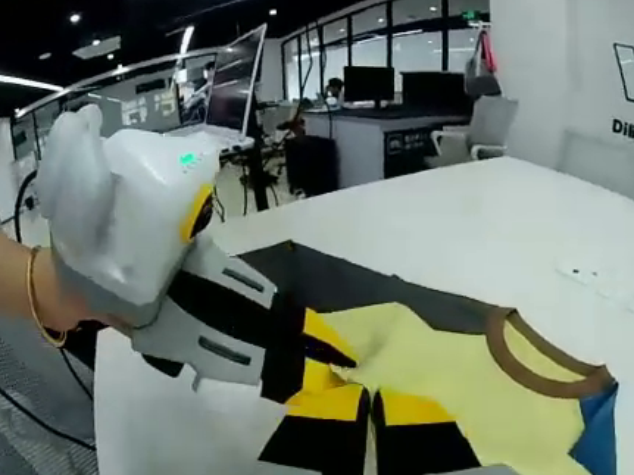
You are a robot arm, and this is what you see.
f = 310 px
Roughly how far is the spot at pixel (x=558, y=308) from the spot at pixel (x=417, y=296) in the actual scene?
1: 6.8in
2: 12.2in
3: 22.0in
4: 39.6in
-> 1
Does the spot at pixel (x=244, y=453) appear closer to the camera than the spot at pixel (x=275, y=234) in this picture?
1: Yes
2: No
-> 1
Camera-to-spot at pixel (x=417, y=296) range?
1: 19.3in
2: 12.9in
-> 2
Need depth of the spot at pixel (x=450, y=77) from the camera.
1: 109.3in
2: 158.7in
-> 1
